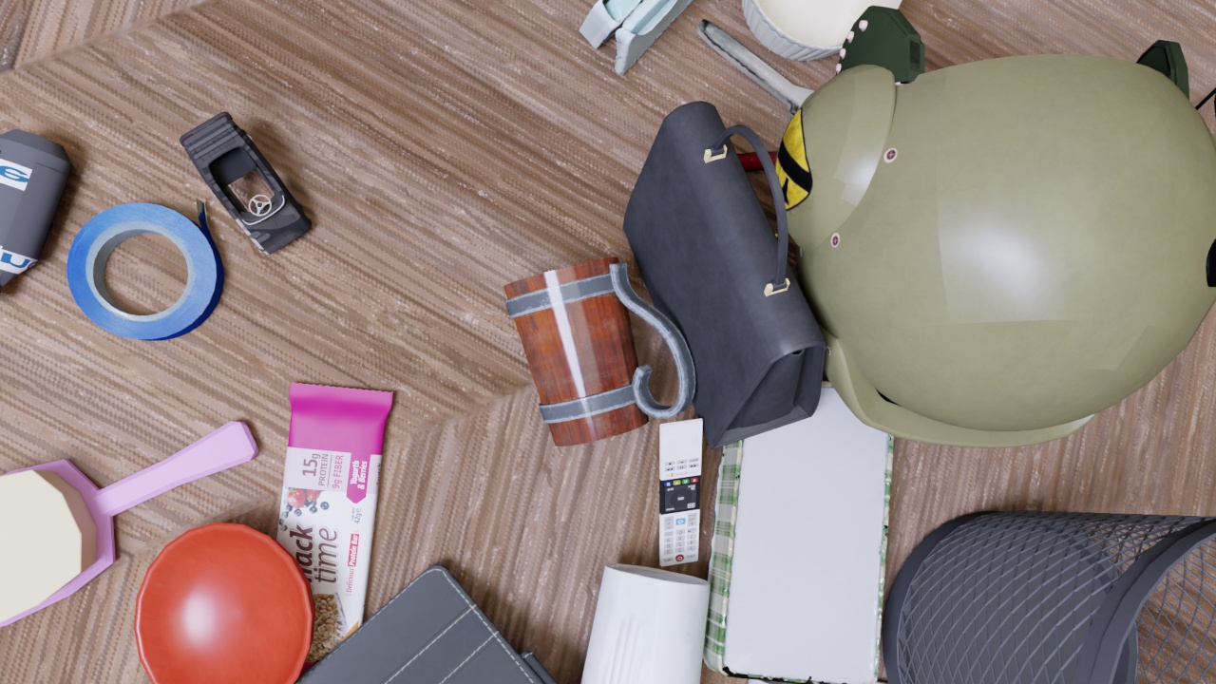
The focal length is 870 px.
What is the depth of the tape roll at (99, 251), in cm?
58.2
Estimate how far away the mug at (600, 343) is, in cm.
57.2
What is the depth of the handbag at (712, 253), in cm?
51.2
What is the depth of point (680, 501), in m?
0.583
